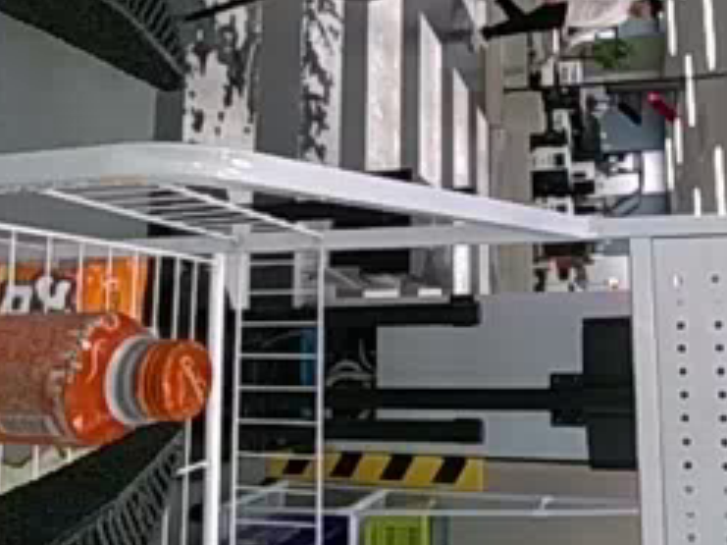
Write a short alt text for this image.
A sideways view of white wire shelving holding packaged goods, with an office-like room behind it.
Find which of pixel (410, 116) and the orange bottle @ (39, 378) lies farther from the camera. Answer in JSON.
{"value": "pixel (410, 116)"}
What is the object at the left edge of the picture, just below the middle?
An orange bottle lying sideways in the view
what is distance between pixel (289, 25) and the orange bottle @ (39, 378)
Answer in cm. Round it. Answer in JSON.
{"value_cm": 257}
At what distance from the camera does pixel (663, 219) appear in cm? Round it. Answer in JSON.
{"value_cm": 44}
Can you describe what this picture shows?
The picture, turned on its side, shows a bottle with an orange cap and other packaged items on white wire racks, with a large indoor space and a partly visible person in the background.
When you look at this photo, can you tell me which of the two, pixel (289, 25) or pixel (675, 387), is positioned farther away from the camera that took it? Answer in JSON.
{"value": "pixel (289, 25)"}
